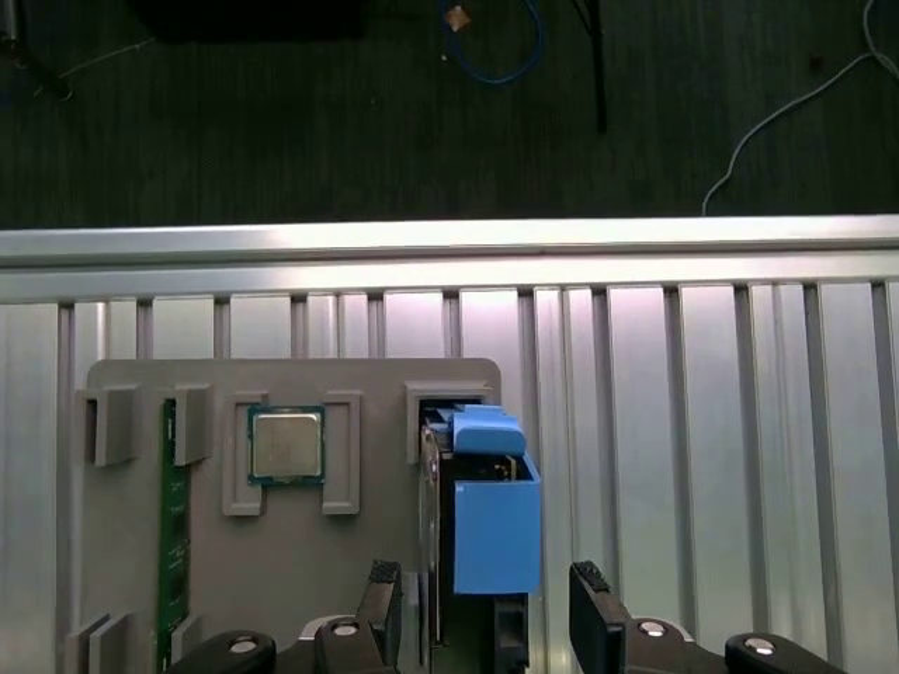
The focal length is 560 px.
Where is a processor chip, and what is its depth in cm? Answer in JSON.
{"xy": [285, 434], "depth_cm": 26.4}
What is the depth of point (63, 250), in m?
0.28
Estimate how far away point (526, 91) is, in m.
1.14
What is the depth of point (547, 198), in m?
1.12
